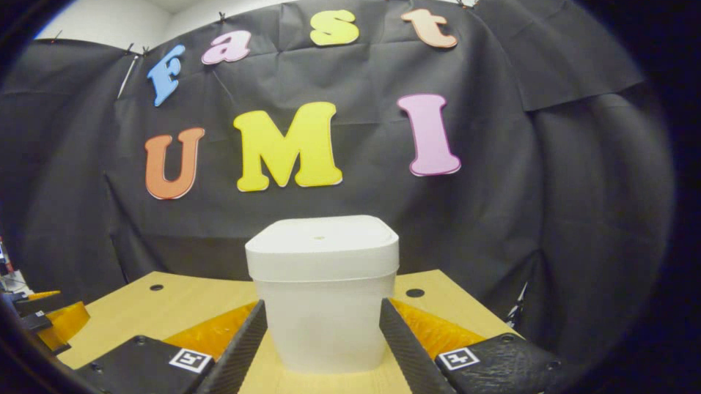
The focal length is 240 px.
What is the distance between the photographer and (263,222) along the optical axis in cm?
72.0

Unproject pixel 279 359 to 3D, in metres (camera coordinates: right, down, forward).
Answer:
(-0.130, 0.373, 0.347)

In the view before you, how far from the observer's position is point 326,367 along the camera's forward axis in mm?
306

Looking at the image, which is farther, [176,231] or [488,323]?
[176,231]

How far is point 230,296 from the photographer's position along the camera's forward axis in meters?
0.591

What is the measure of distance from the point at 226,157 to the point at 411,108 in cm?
64.8

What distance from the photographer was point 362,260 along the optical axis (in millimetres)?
266

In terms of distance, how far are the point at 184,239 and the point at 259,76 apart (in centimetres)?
74.1

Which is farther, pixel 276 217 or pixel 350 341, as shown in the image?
pixel 276 217

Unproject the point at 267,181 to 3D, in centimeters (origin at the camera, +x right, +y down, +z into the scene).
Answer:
(-26.7, -5.9, 72.2)

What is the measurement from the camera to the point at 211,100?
0.698 meters

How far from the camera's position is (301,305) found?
10.72 inches

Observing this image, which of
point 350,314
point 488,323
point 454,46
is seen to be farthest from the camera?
point 454,46

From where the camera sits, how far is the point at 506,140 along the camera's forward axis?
0.681 metres

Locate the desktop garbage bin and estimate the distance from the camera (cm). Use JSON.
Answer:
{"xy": [323, 293], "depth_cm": 26.9}

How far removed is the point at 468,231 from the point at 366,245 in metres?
0.604

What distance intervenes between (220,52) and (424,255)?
3.956ft

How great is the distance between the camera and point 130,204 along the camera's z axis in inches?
26.13
